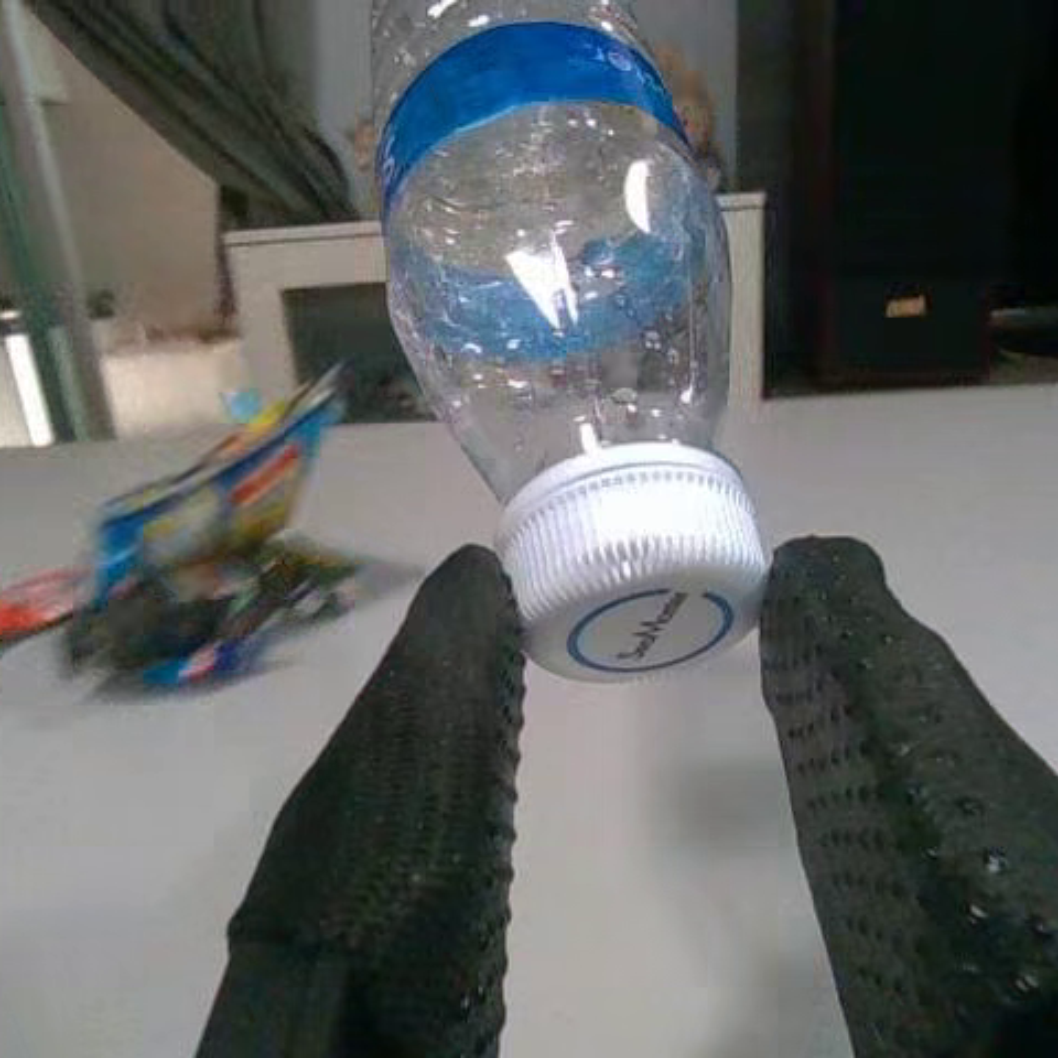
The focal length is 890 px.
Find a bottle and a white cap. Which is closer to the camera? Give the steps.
Bottle: pixel (558, 287), depth ~ 11.9 cm
White cap: pixel (633, 552), depth ~ 9.1 cm
Depths: 9.1 < 11.9
Closer to the camera: white cap
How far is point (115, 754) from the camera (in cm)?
27.0
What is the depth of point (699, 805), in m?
0.225
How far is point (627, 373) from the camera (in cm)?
11.4
